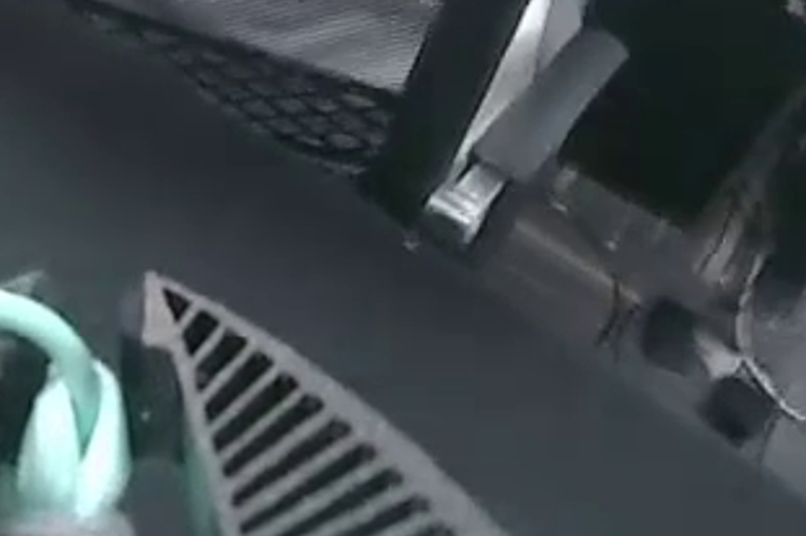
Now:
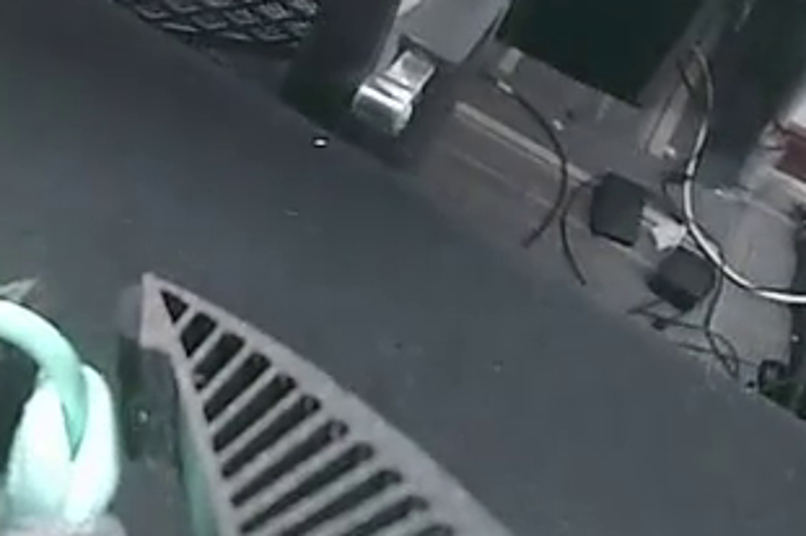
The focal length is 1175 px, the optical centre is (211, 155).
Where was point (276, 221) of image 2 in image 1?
[357, 319]
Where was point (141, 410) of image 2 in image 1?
on the gripper
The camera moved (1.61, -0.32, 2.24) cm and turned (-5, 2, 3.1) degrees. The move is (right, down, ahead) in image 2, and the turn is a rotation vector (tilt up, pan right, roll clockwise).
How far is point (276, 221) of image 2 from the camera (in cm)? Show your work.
In image 1: (357, 319)
Lens distortion: small
With the camera's turn undone = (357, 319) rotated by (5, -2, -3.1) degrees = (320, 208)
Disparity in x = 320 - 276 = 44 px
Pixels from centre = 320 - 211 = 109 px
Depth = (focal length × move right - pixels from centre × move ahead) / disparity = (1175 × 1.61 - 109 × 2.24) / 44 = (1891.75 - 244.16) / 44 = 1647.59 / 44 = 37.4 cm
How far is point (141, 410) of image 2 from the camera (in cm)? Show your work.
In image 1: it moves with the camera, so can't triangulate
Depth ≈ 12.2 cm
